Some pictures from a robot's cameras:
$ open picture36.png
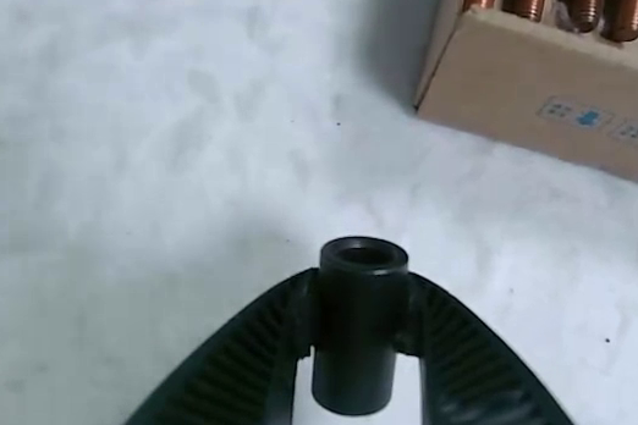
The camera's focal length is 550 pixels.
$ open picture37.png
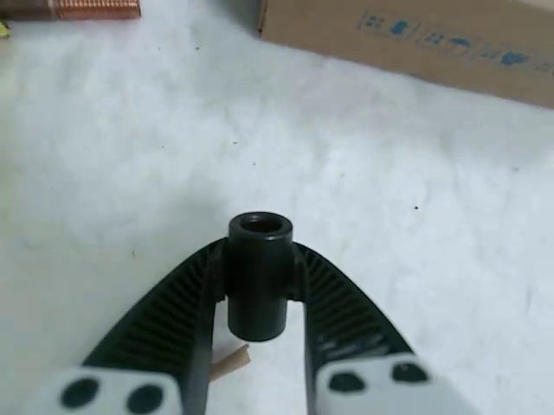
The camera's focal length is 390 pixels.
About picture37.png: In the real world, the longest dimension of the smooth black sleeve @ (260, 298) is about 40 mm.
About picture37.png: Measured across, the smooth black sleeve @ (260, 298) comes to 25 mm.
